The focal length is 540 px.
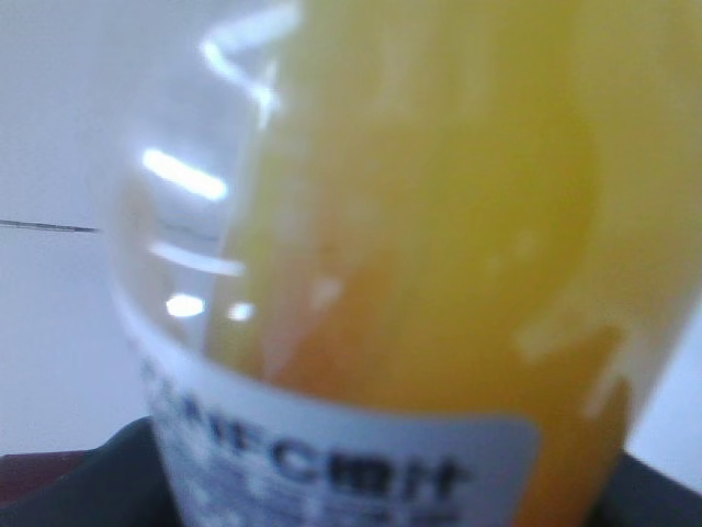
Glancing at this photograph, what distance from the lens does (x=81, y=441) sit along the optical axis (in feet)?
1.418

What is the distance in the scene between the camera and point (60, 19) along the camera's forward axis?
321 millimetres

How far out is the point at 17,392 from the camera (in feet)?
1.319

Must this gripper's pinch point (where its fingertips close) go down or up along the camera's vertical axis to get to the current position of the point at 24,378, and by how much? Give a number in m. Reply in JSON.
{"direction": "down", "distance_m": 0.063}

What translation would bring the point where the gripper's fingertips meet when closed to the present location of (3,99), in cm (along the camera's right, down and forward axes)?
(-21.4, -12.2, 20.8)

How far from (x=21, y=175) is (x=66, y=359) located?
141 millimetres

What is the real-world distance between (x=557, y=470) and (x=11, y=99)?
36.7cm

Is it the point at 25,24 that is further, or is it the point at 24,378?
the point at 24,378

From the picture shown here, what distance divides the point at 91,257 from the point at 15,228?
1.92 inches

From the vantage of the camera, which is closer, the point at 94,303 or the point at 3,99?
the point at 3,99

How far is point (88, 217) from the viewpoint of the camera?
370mm

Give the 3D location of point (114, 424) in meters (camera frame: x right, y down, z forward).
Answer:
(-0.192, 0.141, 0.435)

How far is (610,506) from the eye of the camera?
2.56 inches

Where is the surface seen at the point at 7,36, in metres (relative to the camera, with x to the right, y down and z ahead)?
(-0.203, -0.123, 0.316)

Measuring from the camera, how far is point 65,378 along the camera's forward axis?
0.409 m

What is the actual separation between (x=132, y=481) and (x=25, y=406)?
412 mm

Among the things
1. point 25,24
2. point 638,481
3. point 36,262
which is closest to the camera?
point 638,481

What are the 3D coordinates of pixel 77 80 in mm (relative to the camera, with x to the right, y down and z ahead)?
(-171, -103, 336)

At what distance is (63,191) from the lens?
35.8 centimetres

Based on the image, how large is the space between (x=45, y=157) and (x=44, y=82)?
0.153 ft

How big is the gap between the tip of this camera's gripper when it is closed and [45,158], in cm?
31.6

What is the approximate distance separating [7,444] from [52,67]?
285 millimetres

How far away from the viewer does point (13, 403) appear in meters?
0.404

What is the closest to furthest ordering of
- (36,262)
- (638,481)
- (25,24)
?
(638,481)
(25,24)
(36,262)

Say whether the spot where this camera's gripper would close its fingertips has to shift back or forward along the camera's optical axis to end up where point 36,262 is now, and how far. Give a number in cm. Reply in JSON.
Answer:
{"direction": "forward", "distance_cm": 25.1}

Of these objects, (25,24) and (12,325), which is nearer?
(25,24)

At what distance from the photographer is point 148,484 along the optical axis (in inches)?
2.73
